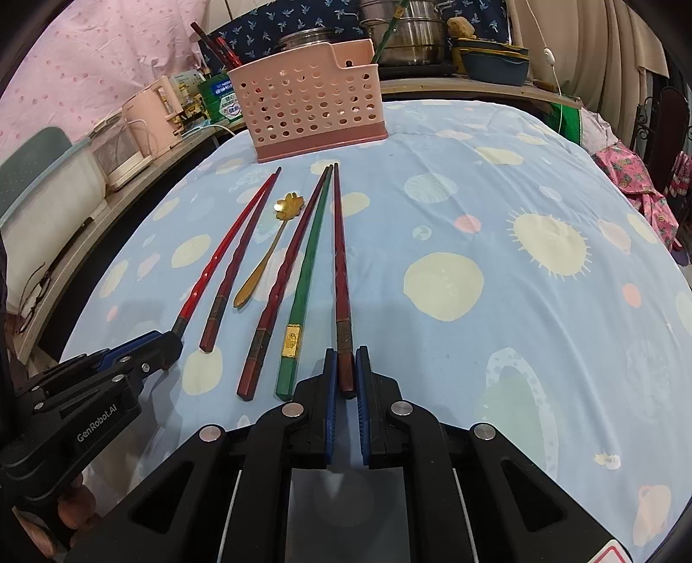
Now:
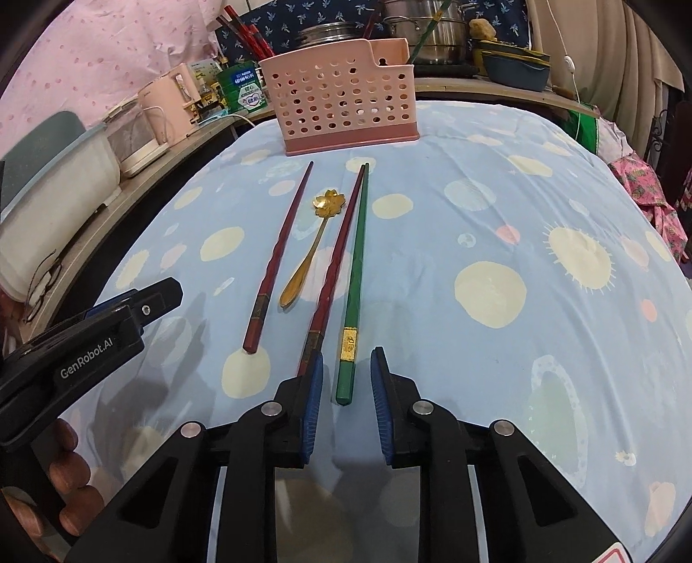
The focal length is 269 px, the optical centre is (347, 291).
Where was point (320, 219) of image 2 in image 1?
[280, 222]
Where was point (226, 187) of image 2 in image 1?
[200, 197]
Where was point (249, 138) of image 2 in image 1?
[227, 147]
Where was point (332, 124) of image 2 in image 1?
[299, 129]
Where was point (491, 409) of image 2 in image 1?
[438, 407]
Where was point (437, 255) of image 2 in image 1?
[388, 249]
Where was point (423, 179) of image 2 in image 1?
[384, 177]
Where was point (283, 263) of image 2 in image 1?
[242, 265]
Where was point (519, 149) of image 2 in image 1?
[489, 140]
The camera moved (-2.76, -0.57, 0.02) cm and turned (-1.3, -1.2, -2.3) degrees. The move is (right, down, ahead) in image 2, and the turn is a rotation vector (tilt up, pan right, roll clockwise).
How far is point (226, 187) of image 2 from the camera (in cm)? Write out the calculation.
In image 1: (200, 197)
Lens distortion: too large to triangulate
Depth ≈ 30.7 cm
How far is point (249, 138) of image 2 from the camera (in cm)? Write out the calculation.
In image 1: (227, 147)
Lens distortion: too large to triangulate
Depth ≈ 43.4 cm
